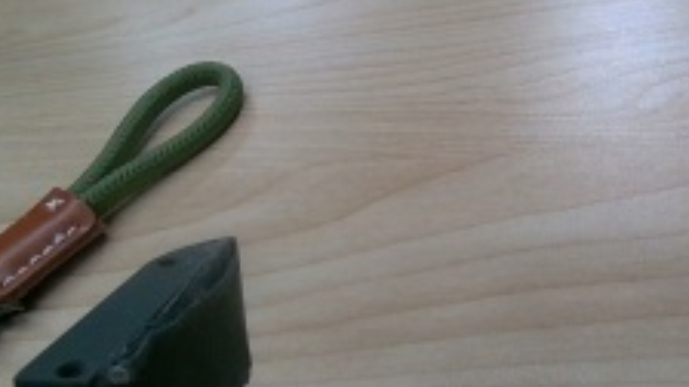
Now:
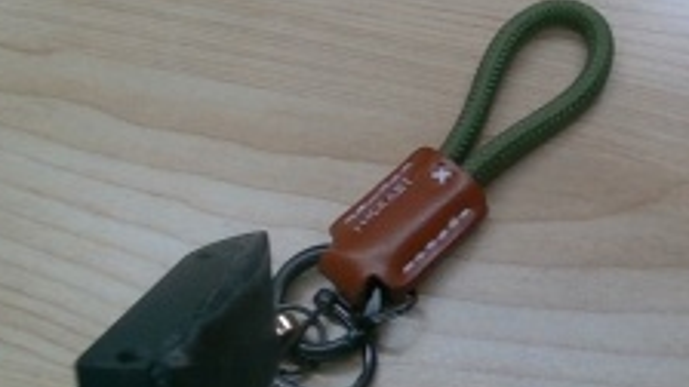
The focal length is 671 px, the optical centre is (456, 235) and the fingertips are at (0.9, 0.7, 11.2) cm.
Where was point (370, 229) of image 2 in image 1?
out of view
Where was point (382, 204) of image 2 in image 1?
[1, 239]
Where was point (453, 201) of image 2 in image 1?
[61, 222]
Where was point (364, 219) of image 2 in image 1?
out of view
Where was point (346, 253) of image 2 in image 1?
out of view
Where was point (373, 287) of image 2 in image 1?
out of view
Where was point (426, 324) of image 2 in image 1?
[40, 334]
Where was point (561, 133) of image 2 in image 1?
[191, 161]
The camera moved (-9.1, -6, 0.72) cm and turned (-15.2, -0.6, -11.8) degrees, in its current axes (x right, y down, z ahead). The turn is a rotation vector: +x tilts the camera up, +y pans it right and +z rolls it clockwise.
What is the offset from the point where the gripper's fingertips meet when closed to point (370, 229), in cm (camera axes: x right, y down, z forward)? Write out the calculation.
Same point in image 1: out of view, so can't triangulate
Estimated depth: about 15.1 cm
Right of the camera = (x - centre x) * depth / focal length = (370 - 456) * 15.1 / 671 = -1.9 cm
Down from the camera = (y - centre y) * depth / focal length = (229 - 235) * 15.1 / 671 = -0.1 cm
From the fingertips = (right, down, depth) - fingertips = (-1.9, -0.1, 15.1) - (0.9, 0.7, 11.2) = (-2.8, -0.8, 3.9) cm
Would closing now pinch that exact spot? no
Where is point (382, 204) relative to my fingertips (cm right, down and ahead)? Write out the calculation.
Same point in image 1: (1, 239)
Lens distortion: small
Without the rotation = (1, 239) rotated by (15.2, 0.6, 11.8) degrees = (15, -40)
Disparity in x = 15 - 382 = -367 px
Pixels from centre = 15 - 456 = -441 px
Depth = (focal length * move right - pixels from centre * move ahead) / disparity = (671 * (-9.1) - (-441) * 0.72) / (-367) = (-6106.1 - (-317.52)) / (-367) = -5788.58 / (-367) = 15.8 cm
Right of the camera = (x - centre x) * depth / focal length = (382 - 456) * 15.8 / 671 = -1.7 cm
Down from the camera = (y - centre y) * depth / focal length = (204 - 235) * 15.8 / 671 = -0.7 cm
From the fingertips = (right, down, depth) - fingertips = (-1.7, -0.7, 15.8) - (0.9, 0.7, 11.2) = (-2.6, -1.4, 4.6) cm
Would closing now pinch that exact spot? no
